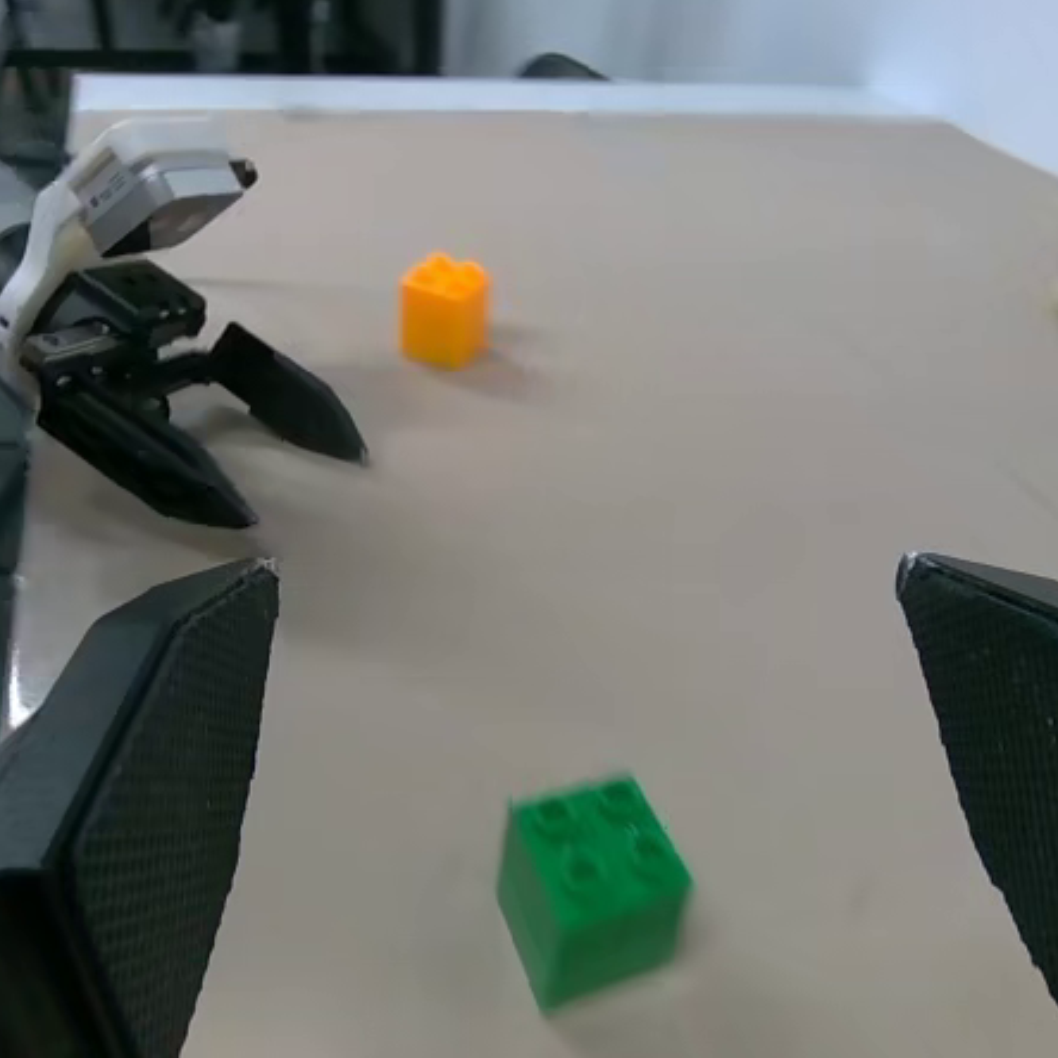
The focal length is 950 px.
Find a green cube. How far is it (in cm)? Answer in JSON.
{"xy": [594, 885], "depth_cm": 18.6}
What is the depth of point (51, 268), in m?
0.308
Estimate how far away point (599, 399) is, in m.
0.417
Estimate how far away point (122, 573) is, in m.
0.303
